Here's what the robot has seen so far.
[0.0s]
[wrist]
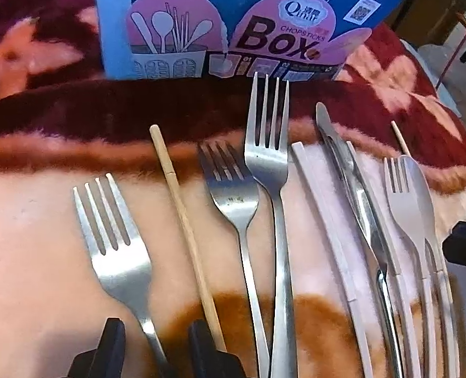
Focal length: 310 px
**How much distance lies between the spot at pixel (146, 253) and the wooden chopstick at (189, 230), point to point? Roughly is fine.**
2 centimeters

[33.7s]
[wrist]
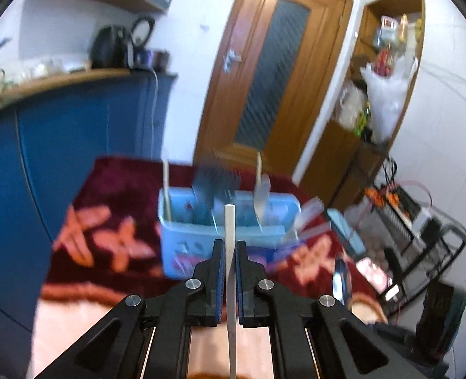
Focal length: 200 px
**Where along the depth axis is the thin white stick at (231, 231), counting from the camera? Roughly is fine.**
12 centimeters

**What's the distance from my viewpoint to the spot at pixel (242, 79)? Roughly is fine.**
125 centimeters

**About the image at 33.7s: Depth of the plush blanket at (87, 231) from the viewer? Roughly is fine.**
25 centimeters

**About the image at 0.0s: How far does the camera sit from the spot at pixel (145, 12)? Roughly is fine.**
14 centimeters

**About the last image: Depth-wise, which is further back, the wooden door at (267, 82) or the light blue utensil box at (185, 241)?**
the wooden door

